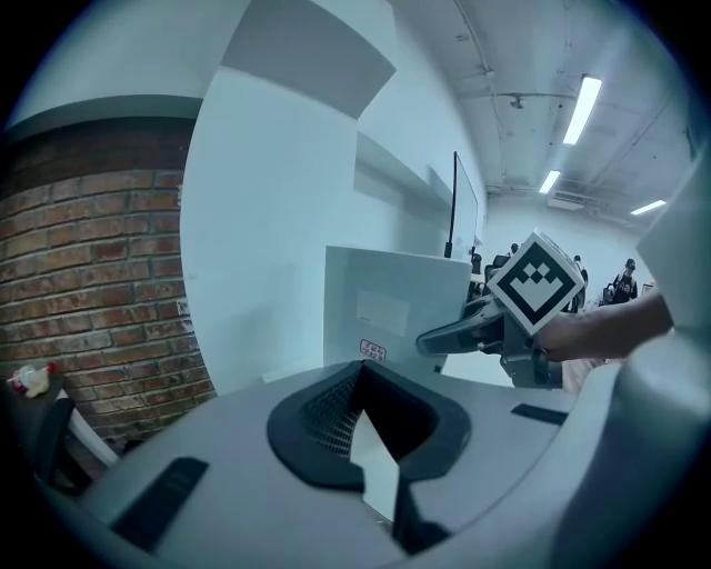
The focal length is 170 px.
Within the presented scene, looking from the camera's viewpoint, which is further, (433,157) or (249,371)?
(433,157)

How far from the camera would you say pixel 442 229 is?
1.585 metres

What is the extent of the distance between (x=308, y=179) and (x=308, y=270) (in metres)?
0.223

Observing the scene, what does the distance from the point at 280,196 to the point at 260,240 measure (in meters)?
0.106

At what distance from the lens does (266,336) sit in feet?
1.193

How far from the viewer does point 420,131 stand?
2.337 ft

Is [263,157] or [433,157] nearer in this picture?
[263,157]

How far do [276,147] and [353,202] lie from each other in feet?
1.499

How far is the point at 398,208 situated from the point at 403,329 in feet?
3.005

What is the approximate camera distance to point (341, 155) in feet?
1.307

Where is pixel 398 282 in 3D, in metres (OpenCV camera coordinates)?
(0.055, 0.002, 0.216)

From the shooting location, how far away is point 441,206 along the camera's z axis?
1253 mm

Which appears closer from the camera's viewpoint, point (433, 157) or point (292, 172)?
point (292, 172)

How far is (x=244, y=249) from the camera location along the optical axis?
0.977 feet

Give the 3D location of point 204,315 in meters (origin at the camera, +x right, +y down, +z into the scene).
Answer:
(-0.299, 0.067, 0.262)

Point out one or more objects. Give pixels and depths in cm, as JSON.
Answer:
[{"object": "box", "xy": [389, 307], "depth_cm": 22.6}]

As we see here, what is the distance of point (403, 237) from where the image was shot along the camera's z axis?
41.88 inches

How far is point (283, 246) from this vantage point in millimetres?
355
